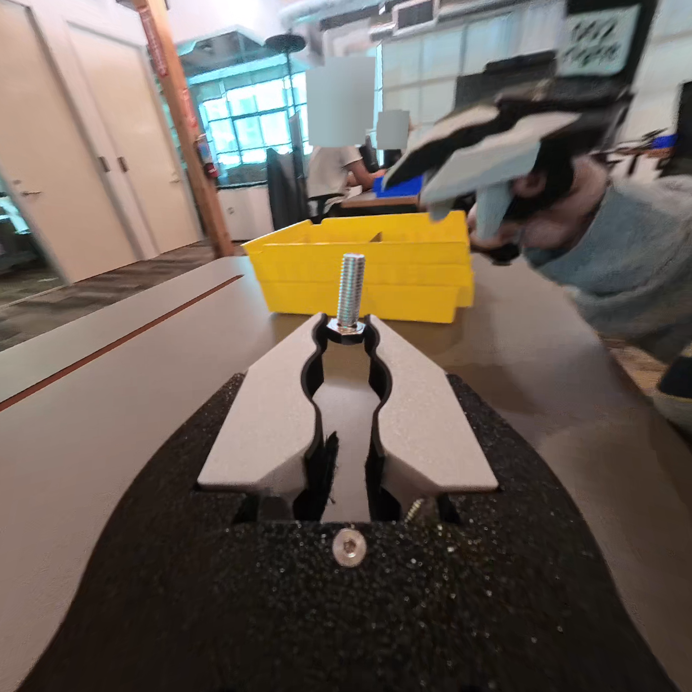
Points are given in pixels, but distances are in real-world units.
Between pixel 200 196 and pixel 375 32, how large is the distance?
176.43 inches

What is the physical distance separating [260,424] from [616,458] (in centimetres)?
23.8

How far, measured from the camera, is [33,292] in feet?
10.260

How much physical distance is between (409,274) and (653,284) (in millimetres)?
200

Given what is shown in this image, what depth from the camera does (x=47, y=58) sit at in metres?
2.917

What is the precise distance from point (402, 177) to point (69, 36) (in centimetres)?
513.6

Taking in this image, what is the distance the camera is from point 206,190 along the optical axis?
10.574 ft

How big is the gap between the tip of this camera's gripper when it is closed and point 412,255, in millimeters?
205

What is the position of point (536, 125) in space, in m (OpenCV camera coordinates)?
(0.103, -0.120, 0.157)

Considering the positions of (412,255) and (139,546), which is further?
(412,255)

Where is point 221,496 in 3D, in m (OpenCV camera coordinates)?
(-0.026, 0.032, 0.061)

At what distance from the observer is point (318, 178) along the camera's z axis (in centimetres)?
200.5

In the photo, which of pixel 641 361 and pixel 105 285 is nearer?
pixel 641 361

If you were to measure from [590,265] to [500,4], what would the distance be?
6685mm

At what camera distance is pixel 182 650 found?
39mm

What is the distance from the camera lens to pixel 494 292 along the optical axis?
0.441 meters

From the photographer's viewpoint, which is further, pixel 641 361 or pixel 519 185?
pixel 641 361

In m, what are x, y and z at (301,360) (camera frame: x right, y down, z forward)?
(-0.016, 0.005, 0.101)

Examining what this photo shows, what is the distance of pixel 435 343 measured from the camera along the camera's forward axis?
1.088 feet

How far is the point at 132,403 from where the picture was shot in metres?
0.287

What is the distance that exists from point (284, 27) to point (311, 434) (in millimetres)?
6446

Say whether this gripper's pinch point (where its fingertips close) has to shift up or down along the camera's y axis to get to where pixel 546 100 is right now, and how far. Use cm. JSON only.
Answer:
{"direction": "up", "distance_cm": 13.3}

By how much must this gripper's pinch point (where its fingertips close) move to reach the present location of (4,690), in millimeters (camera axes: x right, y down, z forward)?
(-148, 163, -27)

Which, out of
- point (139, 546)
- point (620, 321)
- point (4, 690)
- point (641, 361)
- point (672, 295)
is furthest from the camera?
point (641, 361)

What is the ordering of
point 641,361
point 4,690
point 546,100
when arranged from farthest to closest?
point 641,361, point 546,100, point 4,690

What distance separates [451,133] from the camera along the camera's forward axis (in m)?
0.173

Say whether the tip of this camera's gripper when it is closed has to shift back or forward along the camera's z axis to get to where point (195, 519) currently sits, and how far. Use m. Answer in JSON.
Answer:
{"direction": "back", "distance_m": 0.095}
